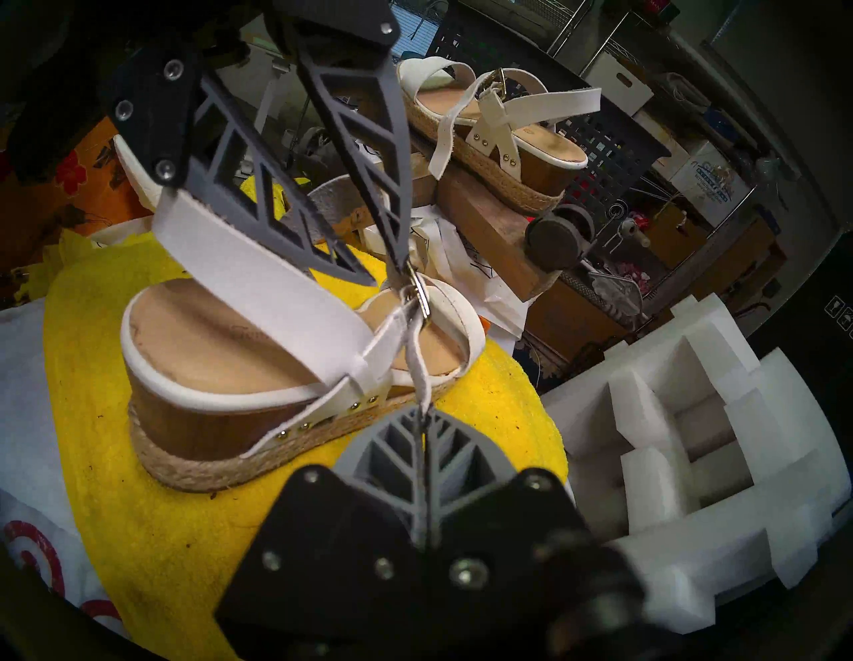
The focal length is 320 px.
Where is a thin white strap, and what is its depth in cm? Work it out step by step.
Position in the image: (306, 320)
Endpoints: (159, 202), (368, 371)
Apparent span = sqrt((368 - 159)**2 + (371 - 202)**2) = 269 px
Real span ~ 7.6 cm
Depth = focal length * real span / apparent span = 320 * 7.6 / 269 = 9.0 cm
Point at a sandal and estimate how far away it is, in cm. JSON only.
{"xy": [253, 368], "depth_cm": 9.2}
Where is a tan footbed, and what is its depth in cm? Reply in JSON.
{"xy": [185, 331], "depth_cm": 8.6}
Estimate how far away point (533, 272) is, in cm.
26.3
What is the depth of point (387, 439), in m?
0.10
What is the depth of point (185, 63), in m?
0.06
